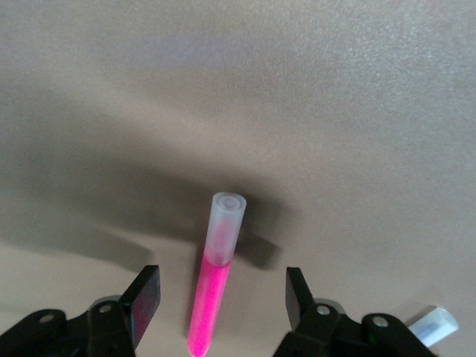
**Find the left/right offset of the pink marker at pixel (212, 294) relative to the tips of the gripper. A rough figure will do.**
4 millimeters left

